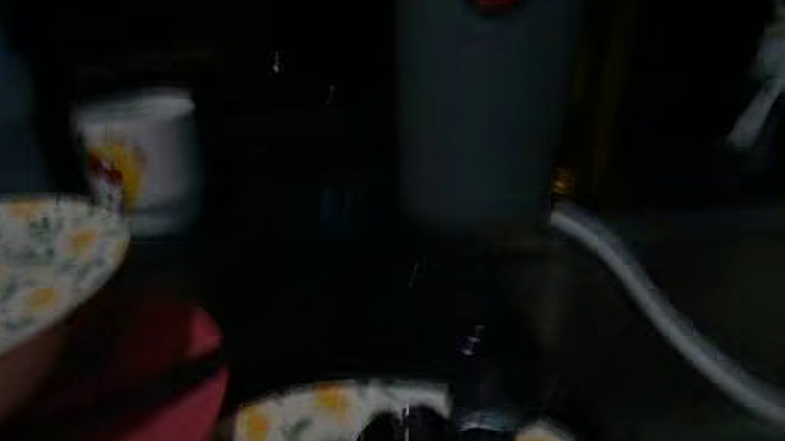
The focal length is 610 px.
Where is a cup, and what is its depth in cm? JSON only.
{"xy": [139, 141], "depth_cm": 38.7}
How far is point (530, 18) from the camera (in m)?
0.33
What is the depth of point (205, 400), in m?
0.24
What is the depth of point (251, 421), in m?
0.25
